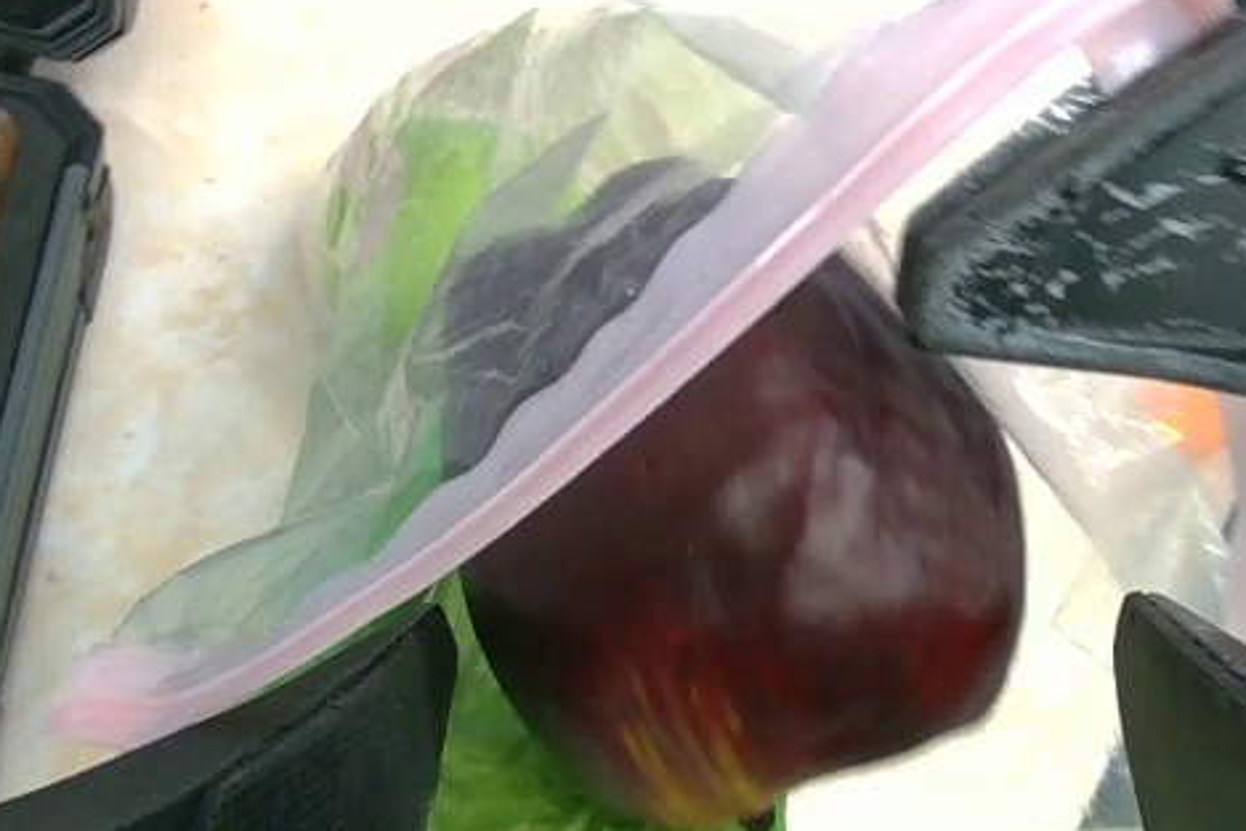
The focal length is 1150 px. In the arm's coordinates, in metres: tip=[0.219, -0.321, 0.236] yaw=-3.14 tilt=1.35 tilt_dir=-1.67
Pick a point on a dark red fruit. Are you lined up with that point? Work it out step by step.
Dark red fruit: at (745, 614)
Spot straight below the gripper: (791, 624)
Error right in the image: about -0.015 m
Error up in the image: about -0.008 m
Image right, in the arm's axes = (cos(yaw), sin(yaw)) = (cos(-3.14), sin(-3.14)) = (-1.000, -0.002)
Image up, in the arm's axes = (-sin(yaw), cos(yaw)) = (0.002, -1.000)
Move = error right * image right + error up * image up = -0.015 * (-1.000, -0.002) + (-0.008) * (0.002, -1.000) = (0.015, 0.008) m
Goal = tip + move = (0.219, -0.321) + (0.015, 0.008) = (0.234, -0.313) m
Length of the move = sqrt(0.015^2 + 0.008^2) = 0.017 m
Lined up (within 0.02 m)? 0.017 < 0.02, so yes
